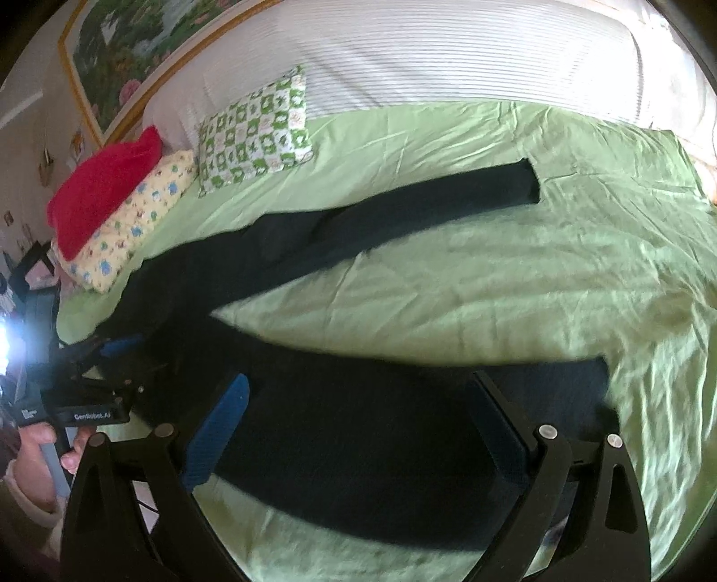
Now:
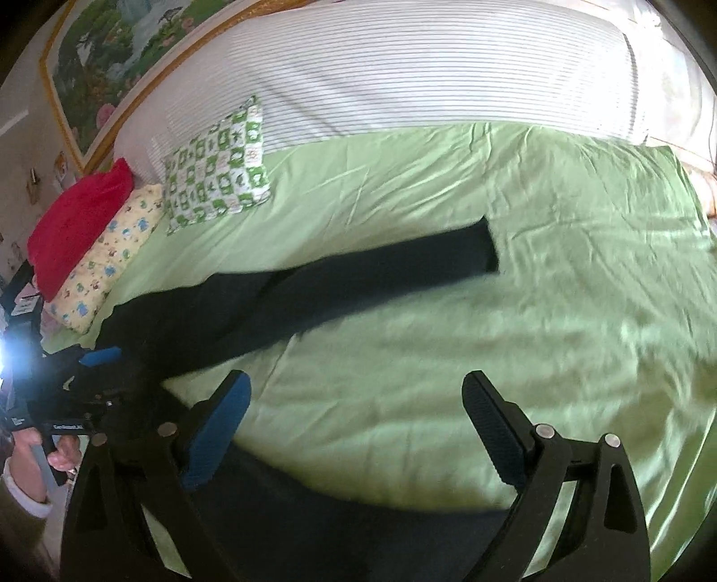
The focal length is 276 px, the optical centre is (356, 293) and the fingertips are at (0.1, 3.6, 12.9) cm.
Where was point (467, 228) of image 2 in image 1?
[512, 164]
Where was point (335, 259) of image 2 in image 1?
[396, 190]
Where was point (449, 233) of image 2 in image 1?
[498, 167]
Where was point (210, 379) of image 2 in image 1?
[264, 303]
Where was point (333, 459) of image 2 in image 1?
[422, 338]
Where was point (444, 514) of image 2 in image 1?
[534, 364]
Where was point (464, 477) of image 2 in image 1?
[549, 340]
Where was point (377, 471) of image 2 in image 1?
[470, 343]
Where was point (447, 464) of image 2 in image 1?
[531, 331]
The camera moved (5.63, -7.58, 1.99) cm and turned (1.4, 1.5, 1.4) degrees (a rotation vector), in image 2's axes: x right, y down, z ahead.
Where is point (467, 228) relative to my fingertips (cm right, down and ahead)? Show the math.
Same point in image 1: (512, 164)
Lens distortion: too large to triangulate
Estimated depth ≈ 21.1 cm
Right of the camera ≈ 9.3 cm
Down from the camera ≈ -5.4 cm
Offset = (right, down, depth) - fingertips = (9.3, -5.4, 21.1) - (0.1, 3.6, 12.9) = (9.2, -9.0, 8.2) cm
Between the fingers? no
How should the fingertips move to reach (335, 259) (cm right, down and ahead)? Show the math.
Same point in image 1: (396, 190)
Lens distortion: too large to triangulate
Estimated depth ≈ 27.9 cm
Right of the camera = (x - centre x) * depth / focal length = (335 - 356) * 27.9 / 276 = -2.1 cm
Down from the camera = (y - centre y) * depth / focal length = (259 - 293) * 27.9 / 276 = -3.4 cm
Offset = (right, down, depth) - fingertips = (-2.1, -3.4, 27.9) - (0.1, 3.6, 12.9) = (-2.2, -7.0, 15.0) cm
Between the fingers? no
